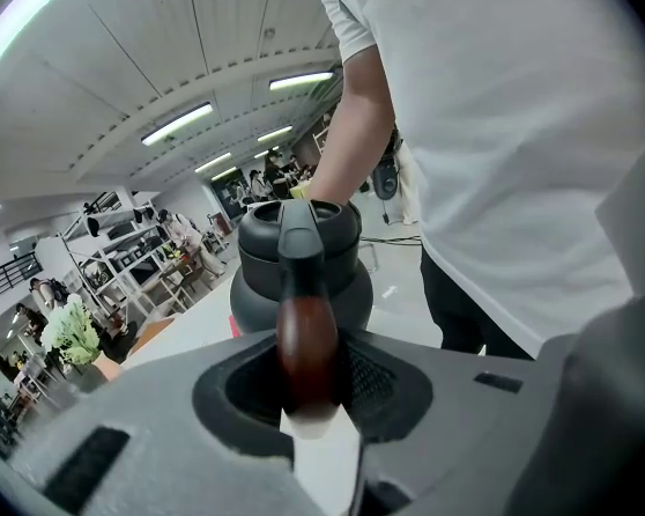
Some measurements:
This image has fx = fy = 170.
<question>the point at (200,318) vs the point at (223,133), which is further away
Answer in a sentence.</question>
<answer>Of the two, the point at (200,318) and the point at (223,133), the farther is the point at (223,133).</answer>
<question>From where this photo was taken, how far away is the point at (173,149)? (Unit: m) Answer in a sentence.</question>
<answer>The point at (173,149) has a depth from the camera of 2.73 m.</answer>
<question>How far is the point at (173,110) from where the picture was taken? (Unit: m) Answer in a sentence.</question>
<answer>Judging by eye, the point at (173,110) is 1.57 m from the camera.</answer>
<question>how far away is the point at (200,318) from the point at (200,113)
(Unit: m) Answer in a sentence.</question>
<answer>The segment joining the point at (200,113) and the point at (200,318) has a length of 2.99 m.</answer>
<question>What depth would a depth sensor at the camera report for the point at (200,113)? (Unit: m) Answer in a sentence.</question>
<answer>The picture puts the point at (200,113) at a depth of 1.71 m.</answer>
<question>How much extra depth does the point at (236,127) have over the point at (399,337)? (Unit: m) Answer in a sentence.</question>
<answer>The front-to-back separation from the point at (399,337) back to the point at (236,127) is 3.28 m.</answer>
